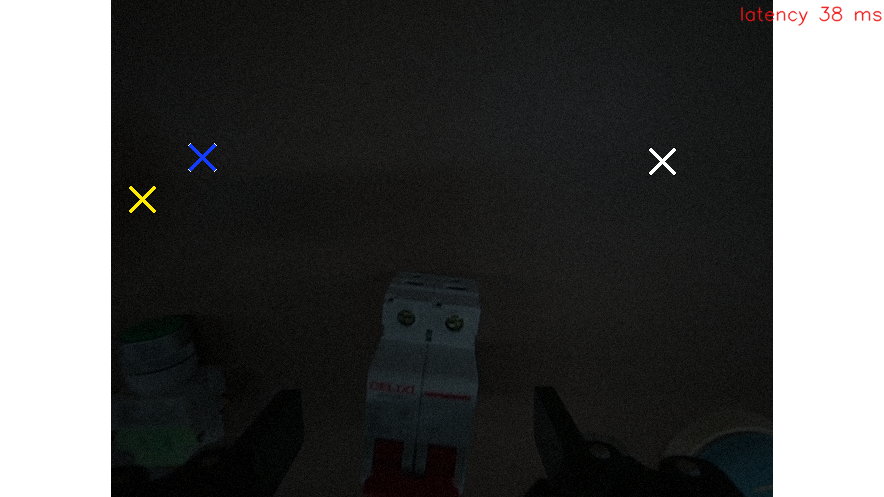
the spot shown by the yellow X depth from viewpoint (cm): 18
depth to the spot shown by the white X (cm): 17
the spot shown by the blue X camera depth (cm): 18
